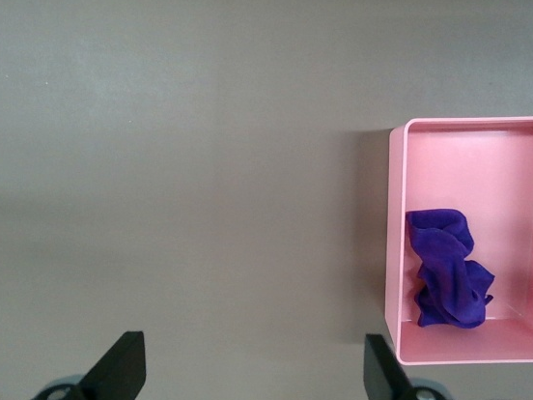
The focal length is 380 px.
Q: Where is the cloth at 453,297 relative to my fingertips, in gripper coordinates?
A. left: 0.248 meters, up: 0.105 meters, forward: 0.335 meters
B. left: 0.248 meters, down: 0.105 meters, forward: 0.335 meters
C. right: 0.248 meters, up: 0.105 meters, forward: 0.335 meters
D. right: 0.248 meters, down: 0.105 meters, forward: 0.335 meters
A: D
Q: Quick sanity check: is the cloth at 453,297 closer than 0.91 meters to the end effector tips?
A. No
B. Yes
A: B
